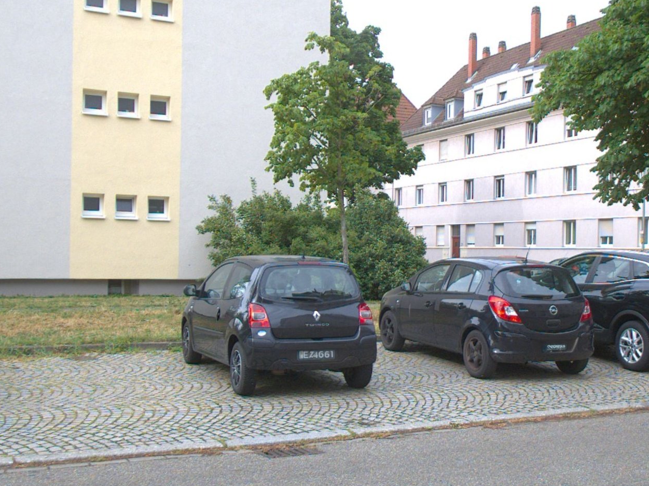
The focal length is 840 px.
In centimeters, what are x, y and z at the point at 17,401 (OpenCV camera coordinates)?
(-320, 158, 893)

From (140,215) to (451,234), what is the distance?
38.8m

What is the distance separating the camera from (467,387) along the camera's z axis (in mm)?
9940

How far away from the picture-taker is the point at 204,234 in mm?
24145

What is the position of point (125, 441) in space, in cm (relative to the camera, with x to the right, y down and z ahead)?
(-172, 164, 734)

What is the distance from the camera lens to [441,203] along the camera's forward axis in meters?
61.6

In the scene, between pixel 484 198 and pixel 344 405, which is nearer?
pixel 344 405

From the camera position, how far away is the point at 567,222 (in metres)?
49.0

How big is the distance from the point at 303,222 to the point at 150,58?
6.39 meters

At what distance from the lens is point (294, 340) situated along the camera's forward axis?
9.21 meters

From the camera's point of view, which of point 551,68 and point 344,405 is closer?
point 344,405

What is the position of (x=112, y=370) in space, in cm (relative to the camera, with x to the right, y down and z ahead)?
(-272, 157, 1094)

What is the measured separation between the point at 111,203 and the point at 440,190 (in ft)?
134

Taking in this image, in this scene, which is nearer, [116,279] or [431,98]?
[116,279]

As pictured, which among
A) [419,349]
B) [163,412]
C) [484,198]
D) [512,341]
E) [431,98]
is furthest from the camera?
[431,98]

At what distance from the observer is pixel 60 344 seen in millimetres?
12192

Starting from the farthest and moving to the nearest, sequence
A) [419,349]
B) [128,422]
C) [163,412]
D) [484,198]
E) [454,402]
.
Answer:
[484,198]
[419,349]
[454,402]
[163,412]
[128,422]

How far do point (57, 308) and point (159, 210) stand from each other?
5.65 m

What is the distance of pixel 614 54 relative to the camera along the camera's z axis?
54.4ft

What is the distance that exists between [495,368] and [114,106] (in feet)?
54.5

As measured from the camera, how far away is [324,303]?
9.31 metres

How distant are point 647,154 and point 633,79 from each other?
186 inches

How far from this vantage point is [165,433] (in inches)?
303
